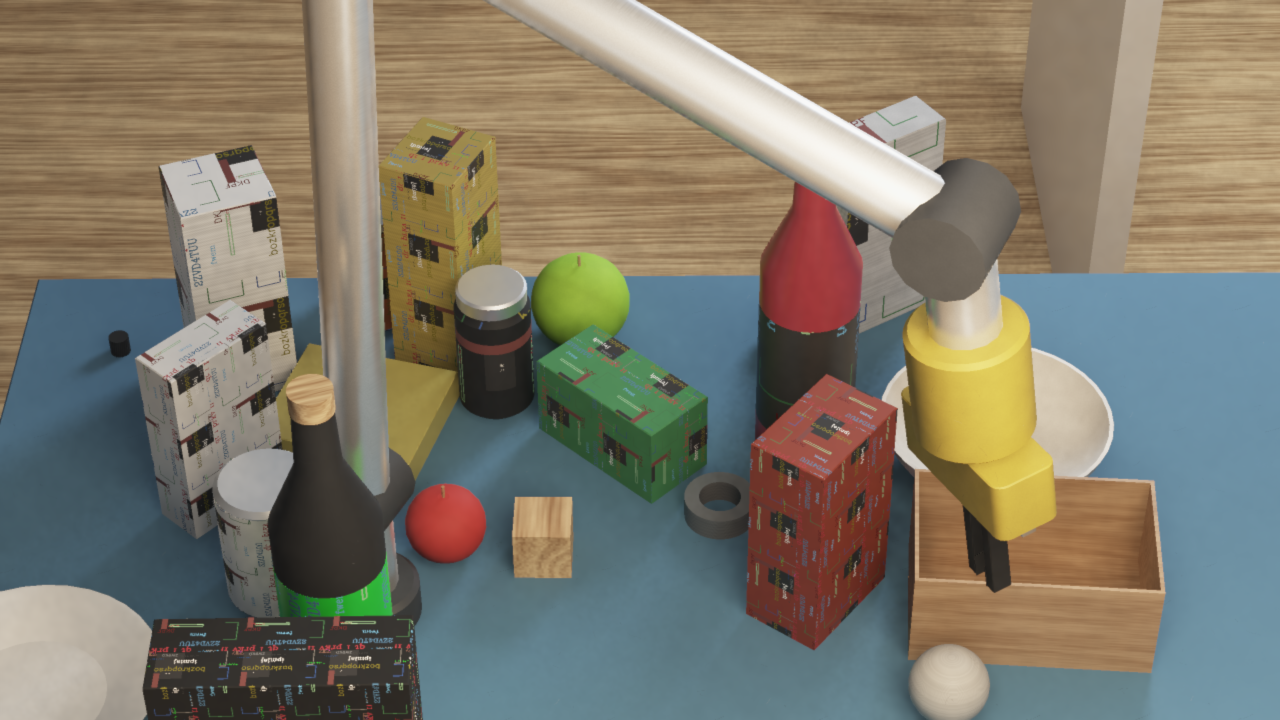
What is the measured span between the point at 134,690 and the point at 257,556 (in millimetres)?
127

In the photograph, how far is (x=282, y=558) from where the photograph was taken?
68.01 inches

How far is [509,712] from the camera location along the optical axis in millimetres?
1859

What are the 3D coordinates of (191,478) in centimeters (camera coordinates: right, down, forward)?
(-33.3, 8.8, 195.4)

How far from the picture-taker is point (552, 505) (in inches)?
77.03

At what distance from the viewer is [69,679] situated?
1.880 metres

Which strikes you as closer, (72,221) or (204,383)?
(204,383)

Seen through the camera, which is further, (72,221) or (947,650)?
(72,221)

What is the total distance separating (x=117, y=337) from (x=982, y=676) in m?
0.777

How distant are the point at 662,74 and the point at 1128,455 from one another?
73.6cm

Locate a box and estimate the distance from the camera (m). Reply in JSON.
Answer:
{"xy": [206, 408], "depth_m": 1.930}

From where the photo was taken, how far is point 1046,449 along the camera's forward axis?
205.4 cm

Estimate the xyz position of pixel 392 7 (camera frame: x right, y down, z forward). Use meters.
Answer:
(-0.366, -0.521, 3.887)

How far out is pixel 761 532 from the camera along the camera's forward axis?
186.4 centimetres

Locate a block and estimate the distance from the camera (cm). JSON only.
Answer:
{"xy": [543, 537], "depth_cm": 193.2}

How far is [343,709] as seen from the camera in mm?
1608

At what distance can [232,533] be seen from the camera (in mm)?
1874

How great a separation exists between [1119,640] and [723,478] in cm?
33.1

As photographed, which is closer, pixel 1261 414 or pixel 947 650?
pixel 947 650
